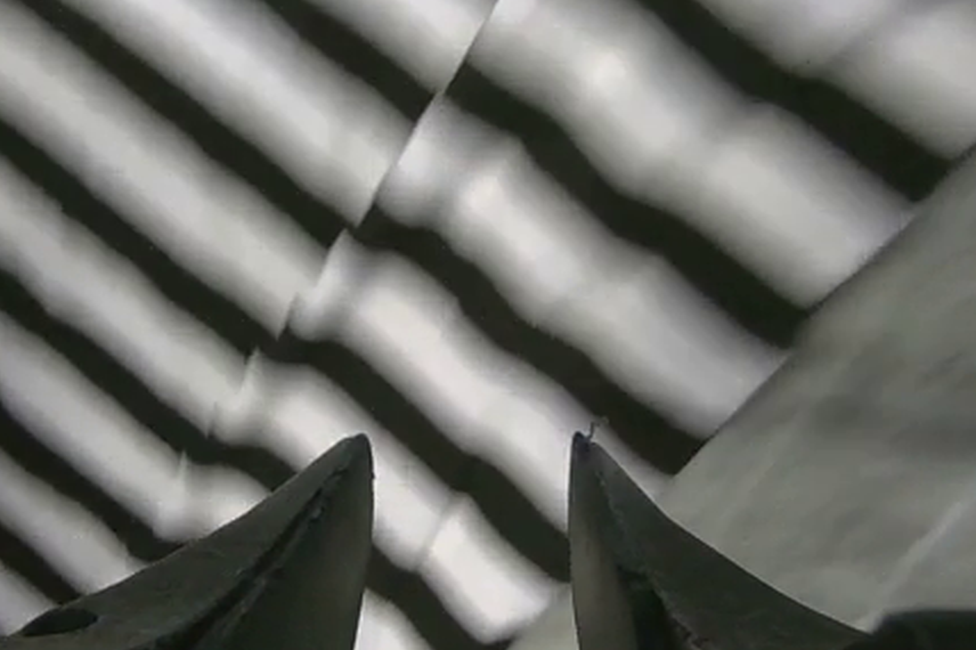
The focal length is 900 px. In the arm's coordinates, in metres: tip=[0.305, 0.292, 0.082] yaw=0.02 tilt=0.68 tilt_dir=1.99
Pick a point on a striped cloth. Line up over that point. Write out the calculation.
Striped cloth: at (199, 144)
Where the gripper would land: (570, 356)
Gap right in the picture ≈ -0.097 m
Gap up in the picture ≈ 0.049 m
Picture right, in the arm's axes = (cos(yaw), sin(yaw)) = (cos(0.02), sin(0.02)) = (1.000, 0.020)
Picture up, in the arm's axes = (-sin(yaw), cos(yaw)) = (-0.020, 1.000)
Move = gap right × picture right + gap up × picture up = -0.097 × (1.000, 0.020) + 0.049 × (-0.020, 1.000) = (-0.098, 0.047) m
Goal = tip + move = (0.305, 0.292) + (-0.098, 0.047) = (0.207, 0.339) m
Length of the move = √((-0.098)² + 0.047²) = 0.109 m
Lined up before the move (within 0.02 m)? 0.109 ≥ 0.02, so no
